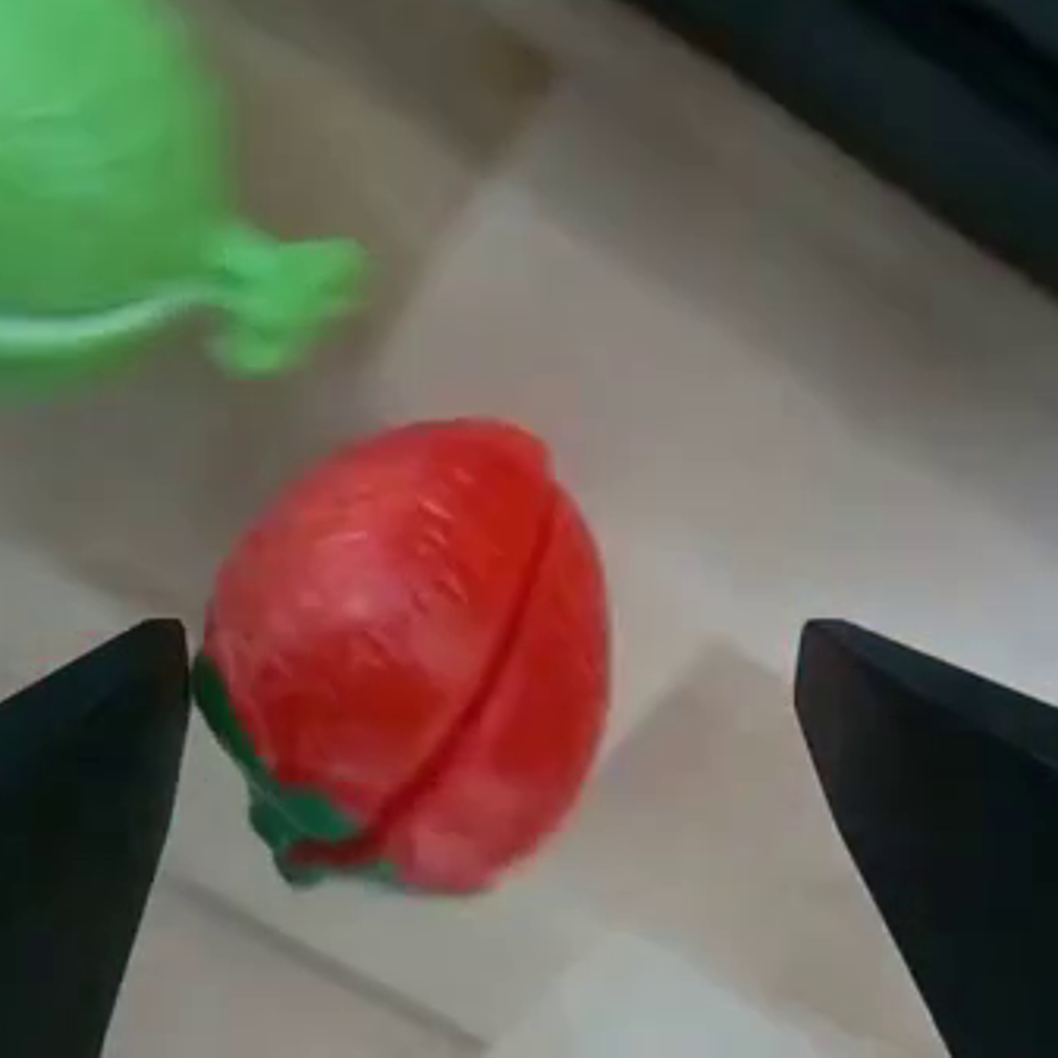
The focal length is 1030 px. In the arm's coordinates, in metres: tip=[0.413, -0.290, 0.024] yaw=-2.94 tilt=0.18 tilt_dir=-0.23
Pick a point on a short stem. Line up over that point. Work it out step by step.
Short stem: at (277, 296)
Spot straight below the gripper: (524, 663)
Gap right in the picture ≈ -0.026 m
Gap up in the picture ≈ 0.038 m
Picture right, in the arm's axes = (cos(yaw), sin(yaw)) = (cos(-2.94), sin(-2.94)) = (-0.980, -0.200)
Picture up, in the arm's axes = (-sin(yaw), cos(yaw)) = (0.200, -0.980)
Move = gap right * picture right + gap up * picture up = -0.026 * (-0.980, -0.200) + 0.038 * (0.200, -0.980) = (0.033, -0.032) m
Goal = tip + move = (0.413, -0.290) + (0.033, -0.032) = (0.446, -0.322) m
Length of the move = sqrt(0.033^2 + (-0.032)^2) = 0.046 m
Lined up to begin with (within 0.02 m)? 0.046 >= 0.02, so no
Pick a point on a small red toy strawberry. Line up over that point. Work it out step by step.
Small red toy strawberry: at (406, 657)
Spot straight below the gripper: (524, 663)
Gap right in the picture ≈ -0.009 m
Gap up in the picture ≈ 0.009 m
Picture right, in the arm's axes = (cos(yaw), sin(yaw)) = (cos(-2.94), sin(-2.94)) = (-0.980, -0.200)
Picture up, in the arm's axes = (-sin(yaw), cos(yaw)) = (0.200, -0.980)
Move = gap right * picture right + gap up * picture up = -0.009 * (-0.980, -0.200) + 0.009 * (0.200, -0.980) = (0.011, -0.007) m
Goal = tip + move = (0.413, -0.290) + (0.011, -0.007) = (0.424, -0.297) m
Length of the move = sqrt(0.011^2 + (-0.007)^2) = 0.013 m
Lined up to begin with (within 0.02 m)? 0.013 < 0.02, so yes
